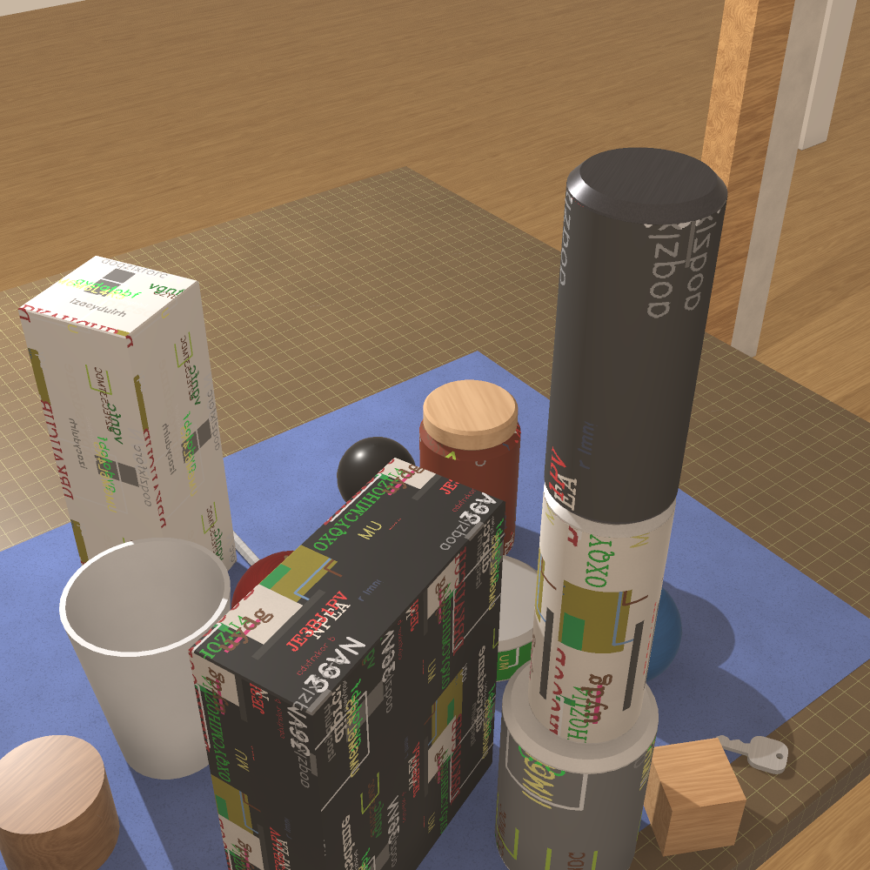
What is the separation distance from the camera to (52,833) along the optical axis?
55.9 cm

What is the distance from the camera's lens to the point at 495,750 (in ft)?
2.146

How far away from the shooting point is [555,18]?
4.650m

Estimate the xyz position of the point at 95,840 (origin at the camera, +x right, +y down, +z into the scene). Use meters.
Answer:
(-0.173, 0.206, 0.583)

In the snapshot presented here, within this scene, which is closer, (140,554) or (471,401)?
(140,554)

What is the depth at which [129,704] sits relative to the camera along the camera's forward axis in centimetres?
58.8

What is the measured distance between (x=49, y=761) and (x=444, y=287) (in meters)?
0.614

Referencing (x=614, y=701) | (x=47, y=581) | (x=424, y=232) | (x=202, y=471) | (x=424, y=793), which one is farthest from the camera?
(x=424, y=232)

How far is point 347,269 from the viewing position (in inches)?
43.60

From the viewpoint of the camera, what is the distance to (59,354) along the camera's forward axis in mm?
631

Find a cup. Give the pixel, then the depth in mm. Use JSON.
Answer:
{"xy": [142, 617], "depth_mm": 648}

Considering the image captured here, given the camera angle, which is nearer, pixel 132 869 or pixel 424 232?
pixel 132 869

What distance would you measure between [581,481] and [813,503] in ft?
1.502

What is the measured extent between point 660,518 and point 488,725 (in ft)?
0.715

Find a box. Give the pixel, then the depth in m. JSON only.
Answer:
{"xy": [358, 681], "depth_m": 0.456}

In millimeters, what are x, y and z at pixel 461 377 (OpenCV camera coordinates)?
(22, -48, 958)

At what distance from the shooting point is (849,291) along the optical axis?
9.453ft

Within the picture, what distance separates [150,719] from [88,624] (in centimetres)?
6.3

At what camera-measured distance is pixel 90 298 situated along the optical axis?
63.2cm
